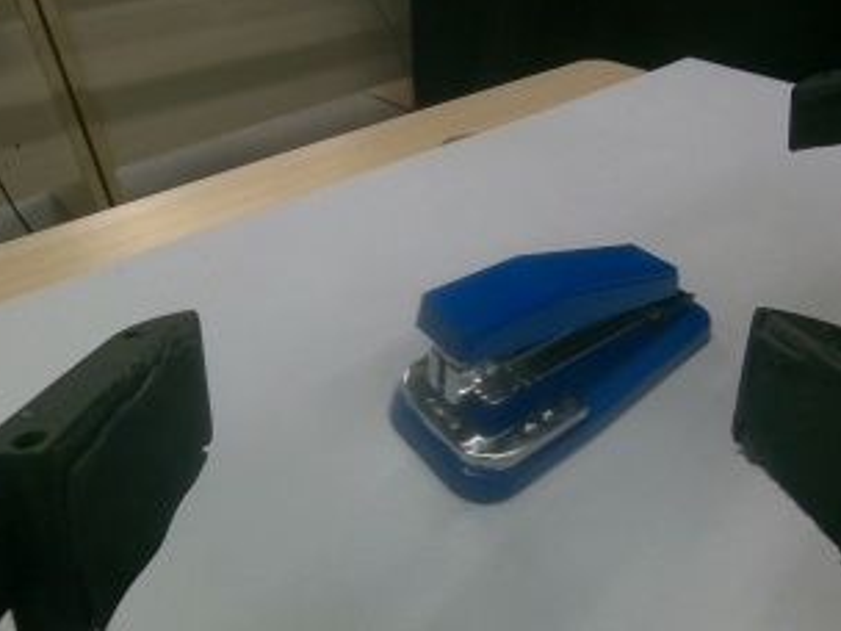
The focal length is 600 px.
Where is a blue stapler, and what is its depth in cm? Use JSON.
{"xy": [562, 330], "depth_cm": 19.5}
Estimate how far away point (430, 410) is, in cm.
19.9
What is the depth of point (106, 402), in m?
0.065
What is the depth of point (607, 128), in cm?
41.9
